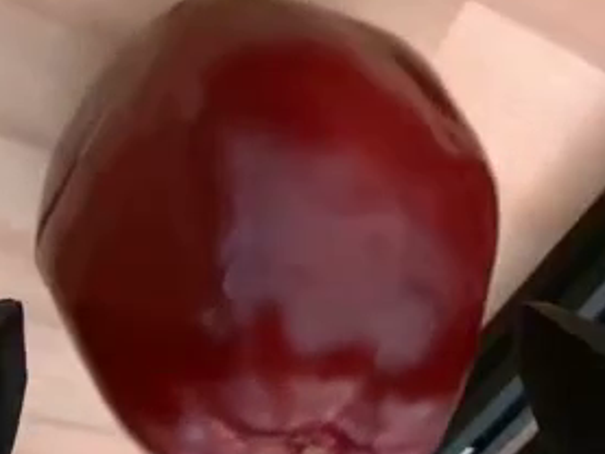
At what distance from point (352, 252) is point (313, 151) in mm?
14

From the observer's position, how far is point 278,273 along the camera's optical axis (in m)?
0.09

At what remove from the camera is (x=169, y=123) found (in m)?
0.10

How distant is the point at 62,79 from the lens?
146 mm

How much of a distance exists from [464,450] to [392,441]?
0.439 ft

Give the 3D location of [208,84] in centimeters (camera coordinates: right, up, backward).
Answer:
(-1.3, 2.0, -9.6)

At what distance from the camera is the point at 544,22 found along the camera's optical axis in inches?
6.64

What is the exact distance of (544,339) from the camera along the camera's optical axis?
0.347 ft

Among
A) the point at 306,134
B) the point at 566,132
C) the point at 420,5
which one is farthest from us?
the point at 566,132

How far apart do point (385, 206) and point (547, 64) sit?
0.323ft

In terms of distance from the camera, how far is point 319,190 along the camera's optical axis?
3.68 inches

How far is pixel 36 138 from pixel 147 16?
0.04 metres

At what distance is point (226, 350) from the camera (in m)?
0.09

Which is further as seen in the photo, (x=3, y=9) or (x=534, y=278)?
(x=534, y=278)

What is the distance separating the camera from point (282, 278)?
0.09 metres

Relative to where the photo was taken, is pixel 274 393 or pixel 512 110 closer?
pixel 274 393

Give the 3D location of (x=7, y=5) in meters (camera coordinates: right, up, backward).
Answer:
(-0.059, 0.044, -0.134)

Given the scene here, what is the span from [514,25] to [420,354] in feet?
0.31

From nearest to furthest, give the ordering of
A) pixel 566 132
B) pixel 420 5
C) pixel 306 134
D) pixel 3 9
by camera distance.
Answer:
1. pixel 306 134
2. pixel 3 9
3. pixel 420 5
4. pixel 566 132

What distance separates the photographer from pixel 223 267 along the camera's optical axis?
92mm

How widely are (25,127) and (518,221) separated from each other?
5.21 inches

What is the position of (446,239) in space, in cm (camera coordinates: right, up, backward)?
(2.0, -0.2, -10.3)

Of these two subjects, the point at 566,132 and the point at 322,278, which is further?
the point at 566,132
